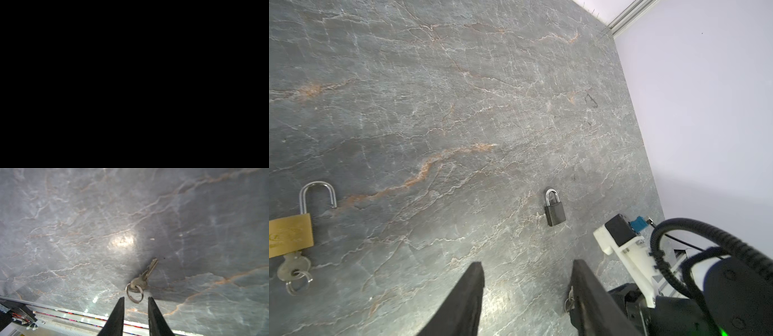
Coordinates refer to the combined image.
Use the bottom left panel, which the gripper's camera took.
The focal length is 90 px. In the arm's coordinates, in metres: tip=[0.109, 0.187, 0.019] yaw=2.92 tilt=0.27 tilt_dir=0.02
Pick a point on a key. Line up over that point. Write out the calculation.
Key: at (144, 276)
Spot straight below the gripper: (137, 293)
Gap right in the picture ≈ 0.006 m
Gap up in the picture ≈ 0.026 m
Picture right, in the arm's axes = (cos(yaw), sin(yaw)) = (cos(2.92), sin(2.92)) = (-0.976, 0.220)
Picture up, in the arm's axes = (-sin(yaw), cos(yaw)) = (-0.220, -0.976)
Move = gap right × picture right + gap up × picture up = 0.006 × (-0.976, 0.220) + 0.026 × (-0.220, -0.976) = (-0.012, -0.024) m
Target = tip + move = (0.109, 0.187) + (-0.012, -0.024) = (0.097, 0.163) m
Distance to move = √((-0.012)² + (-0.024)²) = 0.027 m
Lined up already (within 0.02 m)? 0.027 ≥ 0.02, so no
